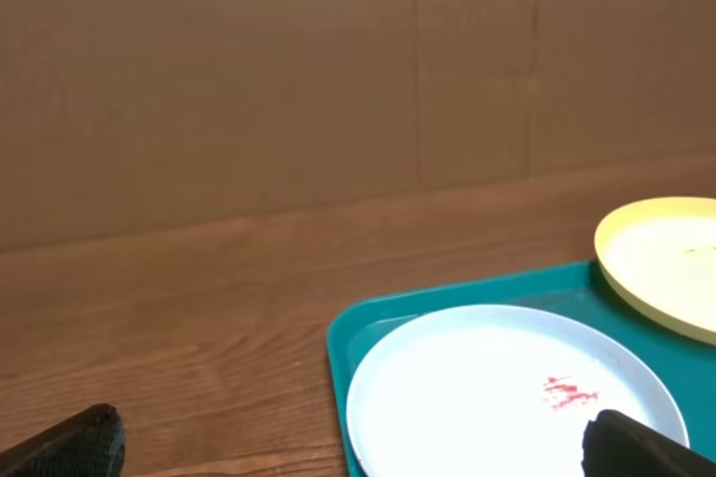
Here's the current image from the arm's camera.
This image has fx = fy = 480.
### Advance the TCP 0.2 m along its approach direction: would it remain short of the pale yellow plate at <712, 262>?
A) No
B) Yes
B

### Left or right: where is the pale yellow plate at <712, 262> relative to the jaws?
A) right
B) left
A

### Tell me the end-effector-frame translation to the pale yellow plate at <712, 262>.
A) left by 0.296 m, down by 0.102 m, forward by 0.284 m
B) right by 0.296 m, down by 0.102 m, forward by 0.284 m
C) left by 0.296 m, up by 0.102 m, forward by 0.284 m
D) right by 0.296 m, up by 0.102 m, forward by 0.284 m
B

